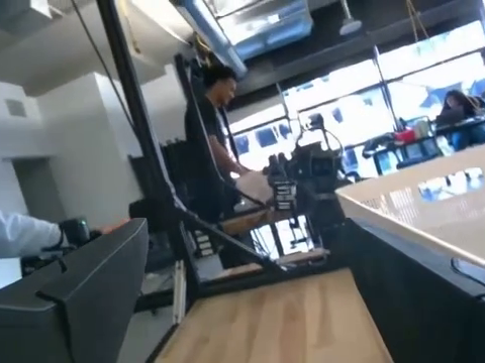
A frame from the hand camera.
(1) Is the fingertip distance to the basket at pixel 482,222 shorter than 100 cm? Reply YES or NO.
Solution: YES
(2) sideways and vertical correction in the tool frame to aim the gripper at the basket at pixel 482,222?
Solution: right 32.2 cm / down 14.1 cm
